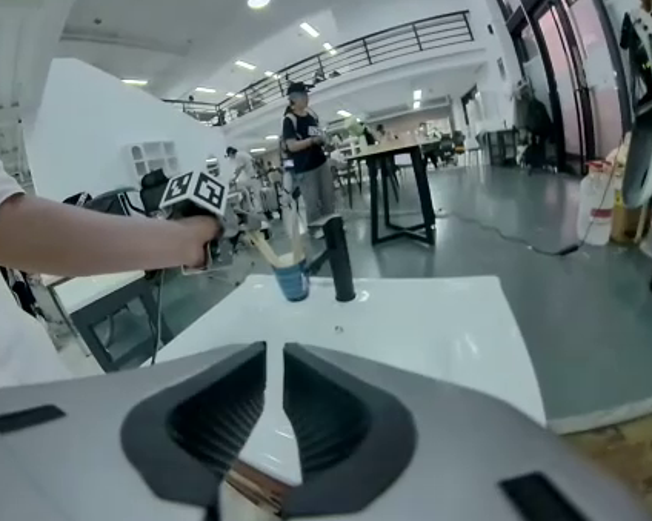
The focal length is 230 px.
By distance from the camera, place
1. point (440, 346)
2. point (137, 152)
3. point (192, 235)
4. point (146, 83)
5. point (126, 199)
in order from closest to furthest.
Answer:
point (192, 235) < point (440, 346) < point (126, 199) < point (137, 152) < point (146, 83)

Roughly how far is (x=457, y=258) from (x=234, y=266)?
1836 millimetres

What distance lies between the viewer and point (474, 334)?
13.97 inches

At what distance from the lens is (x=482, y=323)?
0.369 metres

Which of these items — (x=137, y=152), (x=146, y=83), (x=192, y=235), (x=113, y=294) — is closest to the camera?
(x=192, y=235)

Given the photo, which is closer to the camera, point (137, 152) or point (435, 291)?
point (435, 291)

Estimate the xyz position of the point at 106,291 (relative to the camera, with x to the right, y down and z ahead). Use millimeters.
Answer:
(-959, 174, 758)

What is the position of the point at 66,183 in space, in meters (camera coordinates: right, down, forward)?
(-3.319, -0.906, 1.744)

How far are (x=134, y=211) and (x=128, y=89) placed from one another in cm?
279.0

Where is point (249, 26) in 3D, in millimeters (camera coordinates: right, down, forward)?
(-1861, -6641, 4386)

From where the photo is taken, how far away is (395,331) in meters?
0.402

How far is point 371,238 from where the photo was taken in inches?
75.88

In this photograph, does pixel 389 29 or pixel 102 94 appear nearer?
pixel 102 94

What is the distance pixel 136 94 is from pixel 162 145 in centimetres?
111.5

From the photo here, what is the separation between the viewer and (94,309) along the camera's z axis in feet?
2.307

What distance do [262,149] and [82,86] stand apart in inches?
212.56

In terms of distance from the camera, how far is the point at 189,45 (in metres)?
4.552

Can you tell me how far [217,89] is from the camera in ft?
22.155

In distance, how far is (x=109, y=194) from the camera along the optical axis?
5.561ft

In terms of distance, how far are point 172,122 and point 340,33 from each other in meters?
5.019

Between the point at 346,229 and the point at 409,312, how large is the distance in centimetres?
205.6

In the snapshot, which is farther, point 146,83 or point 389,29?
point 146,83

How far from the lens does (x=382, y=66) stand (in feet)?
14.880
